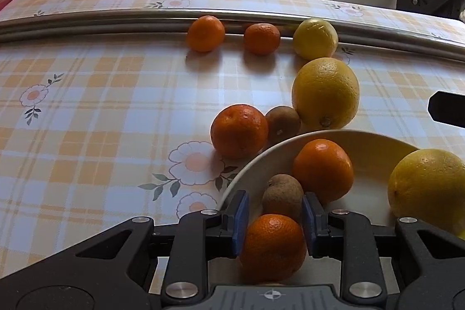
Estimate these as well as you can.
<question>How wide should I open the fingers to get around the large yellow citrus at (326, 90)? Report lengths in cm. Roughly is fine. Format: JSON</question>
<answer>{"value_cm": 5}</answer>
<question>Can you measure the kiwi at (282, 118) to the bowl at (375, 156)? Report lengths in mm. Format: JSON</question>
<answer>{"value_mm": 73}</answer>
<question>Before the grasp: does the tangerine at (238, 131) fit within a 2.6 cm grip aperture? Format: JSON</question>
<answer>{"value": false}</answer>
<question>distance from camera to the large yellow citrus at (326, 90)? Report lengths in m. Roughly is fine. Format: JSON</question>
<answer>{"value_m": 0.22}</answer>
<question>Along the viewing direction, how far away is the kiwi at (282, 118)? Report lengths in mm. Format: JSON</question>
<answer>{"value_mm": 223}</answer>
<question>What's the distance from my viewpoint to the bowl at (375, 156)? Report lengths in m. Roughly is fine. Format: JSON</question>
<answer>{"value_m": 0.22}</answer>
